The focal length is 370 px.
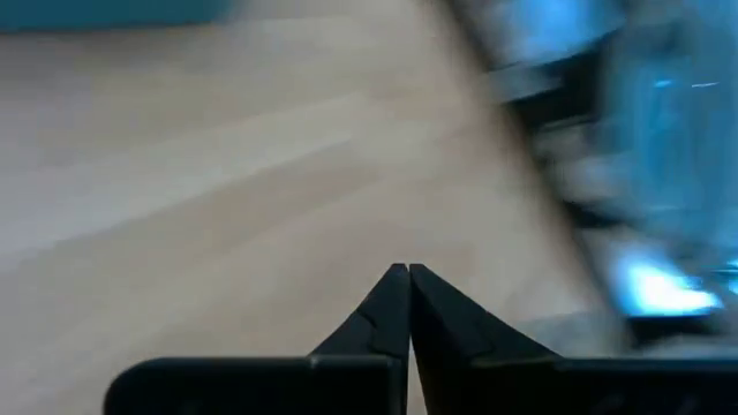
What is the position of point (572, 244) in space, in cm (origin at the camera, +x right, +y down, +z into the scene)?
(27.6, 4.7, 51.2)

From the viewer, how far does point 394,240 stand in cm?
35.4

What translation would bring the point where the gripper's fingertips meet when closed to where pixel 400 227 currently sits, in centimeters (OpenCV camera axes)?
(1.8, -0.3, 25.2)

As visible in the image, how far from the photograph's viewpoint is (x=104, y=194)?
24.2cm

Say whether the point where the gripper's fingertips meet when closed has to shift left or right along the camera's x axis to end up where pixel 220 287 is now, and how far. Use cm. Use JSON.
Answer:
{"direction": "left", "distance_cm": 11.6}

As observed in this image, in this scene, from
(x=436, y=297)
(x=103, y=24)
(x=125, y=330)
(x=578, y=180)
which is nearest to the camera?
(x=436, y=297)

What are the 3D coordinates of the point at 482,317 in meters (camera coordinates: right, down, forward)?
(0.021, 0.021, 0.072)

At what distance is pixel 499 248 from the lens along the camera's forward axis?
0.43 meters

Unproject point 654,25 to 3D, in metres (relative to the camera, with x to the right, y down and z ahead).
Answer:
(0.338, -0.222, 0.442)

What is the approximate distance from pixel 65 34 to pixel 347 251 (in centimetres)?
25.6

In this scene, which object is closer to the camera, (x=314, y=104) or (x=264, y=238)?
(x=264, y=238)

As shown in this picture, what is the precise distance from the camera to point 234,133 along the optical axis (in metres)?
0.30

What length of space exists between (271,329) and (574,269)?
0.41 meters

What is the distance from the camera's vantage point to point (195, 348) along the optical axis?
0.795 feet

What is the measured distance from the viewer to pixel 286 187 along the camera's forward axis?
1.024ft

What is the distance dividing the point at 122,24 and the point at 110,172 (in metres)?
0.11

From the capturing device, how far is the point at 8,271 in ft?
0.68

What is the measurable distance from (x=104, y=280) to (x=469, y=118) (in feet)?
1.36

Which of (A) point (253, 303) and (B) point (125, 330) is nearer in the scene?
(B) point (125, 330)

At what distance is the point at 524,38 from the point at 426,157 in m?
0.28

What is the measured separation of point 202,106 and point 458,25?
1.297 feet

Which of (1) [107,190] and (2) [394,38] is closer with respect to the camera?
(1) [107,190]

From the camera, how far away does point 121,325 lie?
0.23 meters

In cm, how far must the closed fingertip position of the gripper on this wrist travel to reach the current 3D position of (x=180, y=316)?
19.7

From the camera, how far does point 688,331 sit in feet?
1.67

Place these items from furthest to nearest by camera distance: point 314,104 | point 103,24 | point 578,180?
point 578,180, point 314,104, point 103,24

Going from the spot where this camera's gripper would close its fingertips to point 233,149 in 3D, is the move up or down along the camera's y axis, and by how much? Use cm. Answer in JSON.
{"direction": "up", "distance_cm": 6.9}
